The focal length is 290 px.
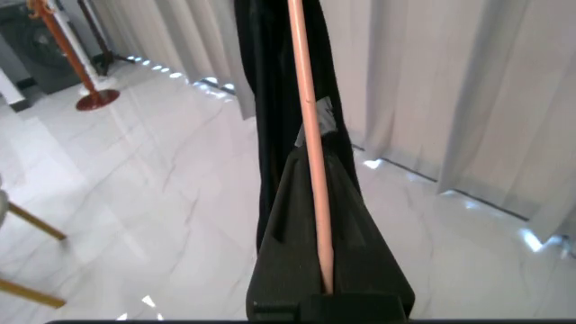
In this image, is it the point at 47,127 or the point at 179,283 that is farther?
the point at 47,127

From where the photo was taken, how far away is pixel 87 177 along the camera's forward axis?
6.195ft

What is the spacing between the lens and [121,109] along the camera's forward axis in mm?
2550

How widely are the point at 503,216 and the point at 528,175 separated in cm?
22.8

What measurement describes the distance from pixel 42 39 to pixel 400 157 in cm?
341.2

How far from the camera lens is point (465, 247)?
4.003ft

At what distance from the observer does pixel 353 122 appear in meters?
1.677

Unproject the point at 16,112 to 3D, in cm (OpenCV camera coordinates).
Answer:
(-263.0, -49.7, 280.1)

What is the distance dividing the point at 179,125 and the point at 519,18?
203.6 cm

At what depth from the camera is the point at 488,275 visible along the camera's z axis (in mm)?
1120

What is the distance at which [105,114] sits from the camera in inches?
99.15

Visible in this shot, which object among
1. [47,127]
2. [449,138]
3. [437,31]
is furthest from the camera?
[47,127]

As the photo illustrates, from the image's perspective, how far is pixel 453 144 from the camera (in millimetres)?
1257

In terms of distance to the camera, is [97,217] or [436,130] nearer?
[436,130]

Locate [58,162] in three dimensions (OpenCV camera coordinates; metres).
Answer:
(-1.633, -0.009, 2.068)

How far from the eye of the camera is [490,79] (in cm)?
104.7

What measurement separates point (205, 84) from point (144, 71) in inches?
38.29

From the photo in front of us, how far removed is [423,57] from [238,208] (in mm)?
1110

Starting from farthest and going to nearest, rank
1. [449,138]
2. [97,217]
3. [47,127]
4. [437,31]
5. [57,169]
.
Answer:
[47,127], [57,169], [97,217], [449,138], [437,31]

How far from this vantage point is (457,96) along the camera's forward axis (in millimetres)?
1120

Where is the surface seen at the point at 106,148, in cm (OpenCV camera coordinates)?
(-131.3, -10.8, 211.5)

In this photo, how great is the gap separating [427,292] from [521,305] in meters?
0.313

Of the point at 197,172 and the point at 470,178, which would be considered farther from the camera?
the point at 197,172
